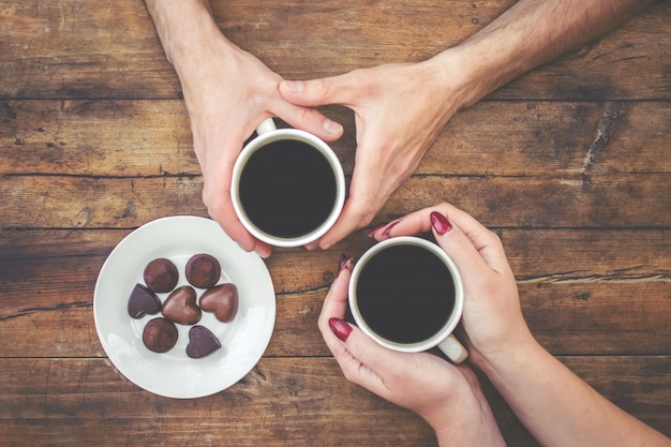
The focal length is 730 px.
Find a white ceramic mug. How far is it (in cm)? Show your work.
Pixel: (446, 327)
Edges: (368, 250), (465, 358)
Span in pixels = √((465 - 368)² + (358 - 250)²) = 145 px
Actual span ≈ 11.1 cm
Depth = focal length × actual span / span in pixels = 730 × 11.1 / 145 = 55.9 cm
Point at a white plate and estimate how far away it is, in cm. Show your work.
Pixel: (177, 361)
Edges: (119, 243), (245, 374)
Span in pixels = √((245 - 119)² + (374 - 243)²) = 182 px
Actual span ≈ 15.8 cm
Depth = focal length × actual span / span in pixels = 730 × 15.8 / 182 = 63.4 cm
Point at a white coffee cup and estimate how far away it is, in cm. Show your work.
Pixel: (281, 206)
Edges: (271, 118), (299, 244)
Span in pixels = √((299 - 271)² + (244 - 118)²) = 129 px
Actual span ≈ 9.7 cm
Depth = focal length × actual span / span in pixels = 730 × 9.7 / 129 = 54.9 cm
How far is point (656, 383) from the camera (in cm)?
67.2
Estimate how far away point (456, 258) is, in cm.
57.0
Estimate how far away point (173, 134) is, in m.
0.663
